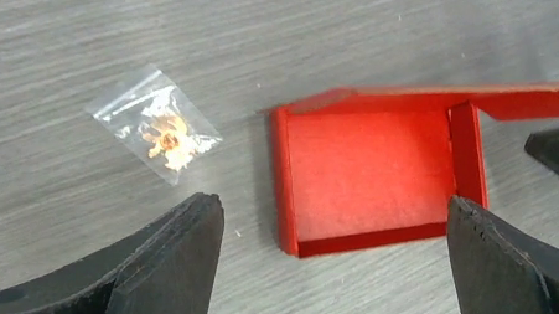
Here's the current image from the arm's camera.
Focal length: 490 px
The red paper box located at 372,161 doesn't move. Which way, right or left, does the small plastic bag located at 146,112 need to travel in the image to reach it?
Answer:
right
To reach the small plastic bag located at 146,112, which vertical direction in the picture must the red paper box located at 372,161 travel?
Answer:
up
